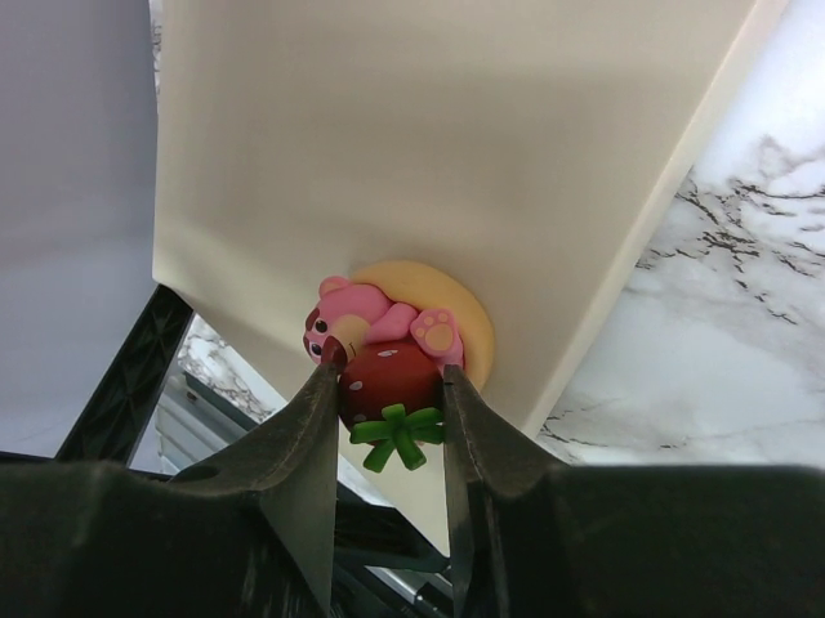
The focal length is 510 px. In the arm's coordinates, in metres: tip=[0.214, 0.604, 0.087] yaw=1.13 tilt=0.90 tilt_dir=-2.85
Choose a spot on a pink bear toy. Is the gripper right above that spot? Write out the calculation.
Pink bear toy: pixel (353, 314)
Spot straight below the gripper: (468, 346)
Error right in the picture ≈ -0.017 m
Error up in the picture ≈ 0.016 m
Picture right, in the arm's axes = (cos(yaw), sin(yaw)) = (cos(1.13), sin(1.13)) = (0.427, 0.904)
Picture up, in the arm's axes = (-sin(yaw), cos(yaw)) = (-0.904, 0.427)
Move = error right * picture right + error up * picture up = -0.017 * (0.427, 0.904) + 0.016 * (-0.904, 0.427) = (-0.022, -0.009) m
New position = tip + move = (0.214, 0.604) + (-0.022, -0.009) = (0.192, 0.595) m
Distance to move = sqrt((-0.022)^2 + (-0.009)^2) = 0.024 m
Lined up (within 0.02 m)? 0.024 >= 0.02, so no
